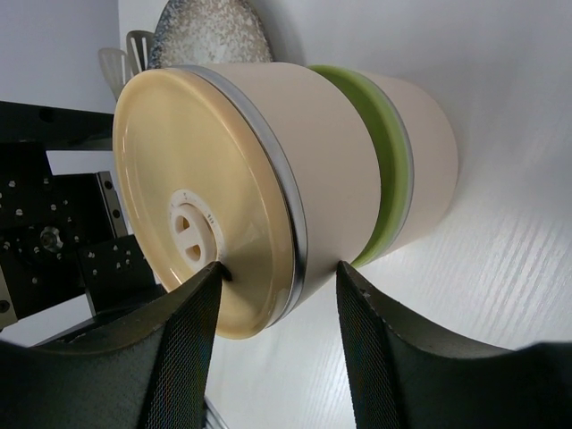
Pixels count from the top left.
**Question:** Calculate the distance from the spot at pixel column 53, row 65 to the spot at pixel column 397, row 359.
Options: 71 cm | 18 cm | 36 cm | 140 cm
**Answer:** 71 cm

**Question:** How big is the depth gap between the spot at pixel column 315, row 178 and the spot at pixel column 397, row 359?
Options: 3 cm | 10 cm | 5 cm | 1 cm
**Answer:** 5 cm

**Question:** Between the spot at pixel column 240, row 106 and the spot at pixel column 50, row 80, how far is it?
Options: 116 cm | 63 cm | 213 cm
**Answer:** 63 cm

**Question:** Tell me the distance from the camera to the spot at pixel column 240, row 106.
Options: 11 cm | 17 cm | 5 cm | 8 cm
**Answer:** 11 cm

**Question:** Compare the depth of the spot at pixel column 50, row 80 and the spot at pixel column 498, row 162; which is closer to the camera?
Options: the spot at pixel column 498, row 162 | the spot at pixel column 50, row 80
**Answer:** the spot at pixel column 498, row 162

